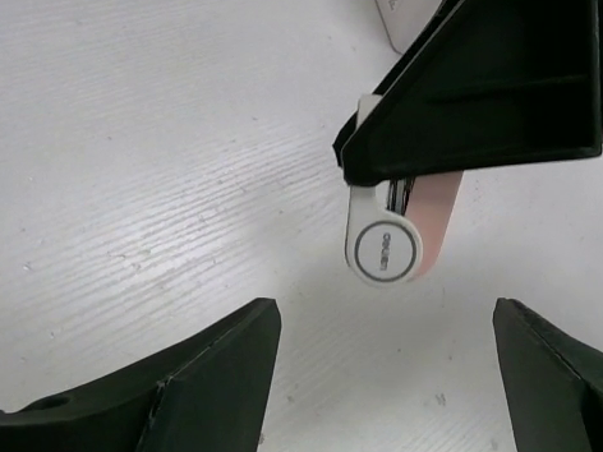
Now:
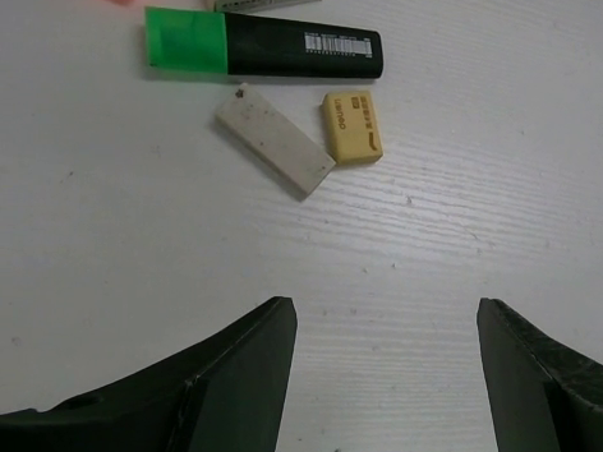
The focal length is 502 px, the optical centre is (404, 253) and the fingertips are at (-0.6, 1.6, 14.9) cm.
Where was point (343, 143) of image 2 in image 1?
out of view
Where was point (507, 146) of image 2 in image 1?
[103, 158]
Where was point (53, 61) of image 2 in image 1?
out of view
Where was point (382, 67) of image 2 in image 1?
out of view
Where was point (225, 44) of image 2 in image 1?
out of view
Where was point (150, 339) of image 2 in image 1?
out of view
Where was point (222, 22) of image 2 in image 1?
out of view
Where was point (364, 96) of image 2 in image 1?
out of view
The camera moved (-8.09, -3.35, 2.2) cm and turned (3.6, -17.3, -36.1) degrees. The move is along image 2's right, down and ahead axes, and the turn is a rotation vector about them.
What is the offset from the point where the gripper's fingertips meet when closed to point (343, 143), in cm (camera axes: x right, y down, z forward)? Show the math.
Same point in image 1: out of view, so can't triangulate
Depth ≈ 22.9 cm
Right of the camera = (x − centre x) × depth / focal length = (343 − 404) × 22.9 / 502 = -2.8 cm
Down from the camera = (y − centre y) × depth / focal length = (143 − 253) × 22.9 / 502 = -5.0 cm
Offset = (right, down, depth) − fingertips = (-2.8, -5.0, 22.9) − (-0.6, 1.6, 14.9) = (-2.2, -6.6, 8.0) cm
Between the fingers? no
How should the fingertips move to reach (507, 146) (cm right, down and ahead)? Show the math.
Same point in image 1: (103, 158)
Lens distortion: small
Corrected for the turn = (103, 158) rotated by (-3.6, 17.3, 36.1) degrees = (364, 99)
Shift in x = 364 − 507 = -143 px
Pixels from centre = 364 − 404 = -40 px
Depth = (focal length × move right − pixels from centre × move ahead) / shift = (502 × (-8.09) − (-40) × 2.2) / (-143) = (-4061.18 − (-88)) / (-143) = -3973.18 / (-143) = 27.8 cm
Right of the camera = (x − centre x) × depth / focal length = (507 − 404) × 27.8 / 502 = 5.7 cm
Down from the camera = (y − centre y) × depth / focal length = (146 − 253) × 27.8 / 502 = -5.9 cm
Offset = (right, down, depth) − fingertips = (5.7, -5.9, 27.8) − (-0.6, 1.6, 14.9) = (6.3, -7.5, 12.9) cm
Between the fingers? no
